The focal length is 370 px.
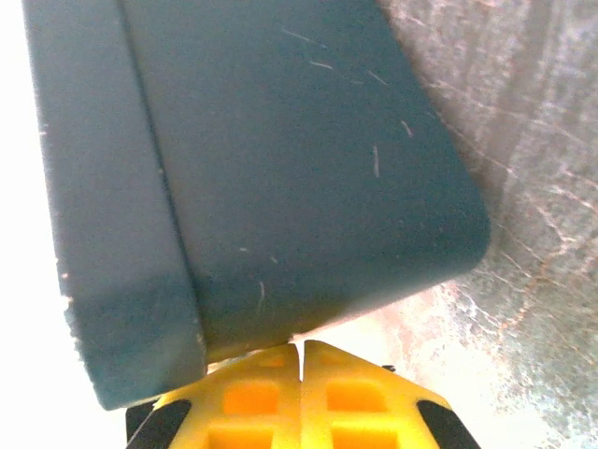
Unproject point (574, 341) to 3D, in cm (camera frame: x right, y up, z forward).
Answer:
(5.6, -2.5, 7.5)

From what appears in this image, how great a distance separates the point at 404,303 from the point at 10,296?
0.868 meters

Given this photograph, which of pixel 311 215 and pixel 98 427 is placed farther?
pixel 98 427

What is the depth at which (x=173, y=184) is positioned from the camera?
6.2cm

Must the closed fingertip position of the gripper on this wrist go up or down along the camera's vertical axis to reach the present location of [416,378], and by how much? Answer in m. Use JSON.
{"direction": "down", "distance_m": 0.030}

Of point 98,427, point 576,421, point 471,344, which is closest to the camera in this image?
point 576,421

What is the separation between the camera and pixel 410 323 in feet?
0.455

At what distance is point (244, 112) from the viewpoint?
7.0 cm

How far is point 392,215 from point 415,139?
0.019m

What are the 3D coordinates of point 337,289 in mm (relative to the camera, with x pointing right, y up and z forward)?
(6, -12, 66)

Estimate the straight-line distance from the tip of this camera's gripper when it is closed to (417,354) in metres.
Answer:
0.068

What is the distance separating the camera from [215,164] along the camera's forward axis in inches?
2.55

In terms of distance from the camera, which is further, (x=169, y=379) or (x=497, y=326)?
(x=497, y=326)

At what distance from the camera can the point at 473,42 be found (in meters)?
0.074

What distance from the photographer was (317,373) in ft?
0.242

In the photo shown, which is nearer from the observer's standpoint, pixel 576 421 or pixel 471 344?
pixel 576 421

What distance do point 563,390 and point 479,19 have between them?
3.24 inches

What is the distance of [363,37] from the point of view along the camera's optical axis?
0.277ft

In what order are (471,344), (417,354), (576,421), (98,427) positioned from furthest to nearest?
(98,427), (417,354), (471,344), (576,421)

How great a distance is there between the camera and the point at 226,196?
6.3cm

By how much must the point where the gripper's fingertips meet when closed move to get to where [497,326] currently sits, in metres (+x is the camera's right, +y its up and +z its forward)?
(0.051, 0.008, 0.002)

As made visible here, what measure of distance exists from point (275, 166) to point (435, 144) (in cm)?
3.6

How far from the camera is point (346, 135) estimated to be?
0.073 m

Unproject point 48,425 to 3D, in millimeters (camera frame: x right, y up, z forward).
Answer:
(-451, -360, 641)

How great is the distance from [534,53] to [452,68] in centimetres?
2.0

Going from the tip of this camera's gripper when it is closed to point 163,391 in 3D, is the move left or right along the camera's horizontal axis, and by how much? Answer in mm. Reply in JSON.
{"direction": "left", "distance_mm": 24}
